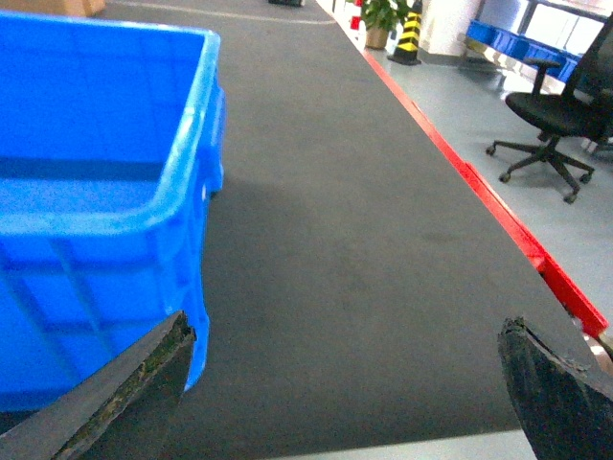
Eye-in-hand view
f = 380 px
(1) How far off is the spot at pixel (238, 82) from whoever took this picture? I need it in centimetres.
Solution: ~82.4 cm
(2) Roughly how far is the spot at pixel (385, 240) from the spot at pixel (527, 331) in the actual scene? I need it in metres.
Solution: ~0.368 m
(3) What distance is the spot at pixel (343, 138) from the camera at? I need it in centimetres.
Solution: ~66.7 cm
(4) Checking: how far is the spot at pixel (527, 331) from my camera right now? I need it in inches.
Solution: ~3.6 in
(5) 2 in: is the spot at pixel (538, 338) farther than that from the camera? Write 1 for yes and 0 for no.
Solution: 1
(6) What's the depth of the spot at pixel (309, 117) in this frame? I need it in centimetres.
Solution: ~72.3 cm
